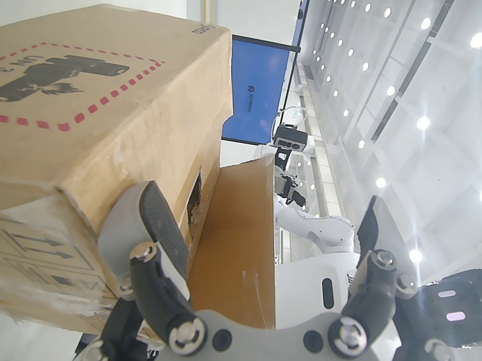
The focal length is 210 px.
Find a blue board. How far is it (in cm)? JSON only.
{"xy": [258, 66], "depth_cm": 280.2}
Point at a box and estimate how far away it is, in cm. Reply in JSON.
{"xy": [110, 99], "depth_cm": 9.5}
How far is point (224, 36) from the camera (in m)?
0.230
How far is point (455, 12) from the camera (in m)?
3.577
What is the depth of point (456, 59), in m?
3.704
